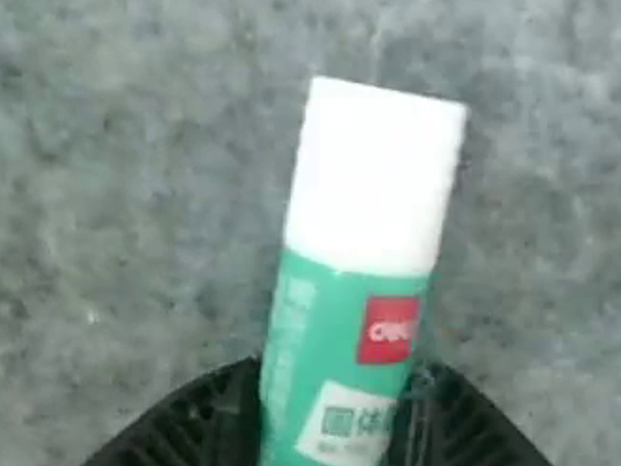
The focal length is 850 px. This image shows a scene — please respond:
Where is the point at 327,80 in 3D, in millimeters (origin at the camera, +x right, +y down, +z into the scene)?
(2, -19, 108)

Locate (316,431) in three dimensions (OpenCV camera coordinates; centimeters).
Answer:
(0.1, 2.6, 11.3)

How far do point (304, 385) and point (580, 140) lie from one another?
49mm

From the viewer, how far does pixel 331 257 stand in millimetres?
109

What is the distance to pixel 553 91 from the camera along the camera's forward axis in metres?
0.11

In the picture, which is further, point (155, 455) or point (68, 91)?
point (68, 91)

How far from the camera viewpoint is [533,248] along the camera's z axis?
11.5 cm

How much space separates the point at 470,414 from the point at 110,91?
6.8 cm

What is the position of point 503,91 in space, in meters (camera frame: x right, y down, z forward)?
(0.026, -0.019, 0.114)

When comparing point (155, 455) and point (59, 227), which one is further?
point (59, 227)

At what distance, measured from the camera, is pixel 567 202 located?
114 mm

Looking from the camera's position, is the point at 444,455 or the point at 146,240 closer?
the point at 444,455

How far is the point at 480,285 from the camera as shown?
0.383ft

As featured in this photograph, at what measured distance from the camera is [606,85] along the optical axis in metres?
0.11

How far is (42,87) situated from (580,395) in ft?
0.29

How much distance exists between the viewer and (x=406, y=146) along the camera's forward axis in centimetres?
10.4

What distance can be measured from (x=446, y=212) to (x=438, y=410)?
0.089 feet

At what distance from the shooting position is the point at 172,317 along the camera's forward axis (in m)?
0.12

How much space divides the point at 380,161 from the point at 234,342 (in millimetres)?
37

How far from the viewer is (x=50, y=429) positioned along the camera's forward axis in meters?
0.13

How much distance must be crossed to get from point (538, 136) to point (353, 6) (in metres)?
0.03
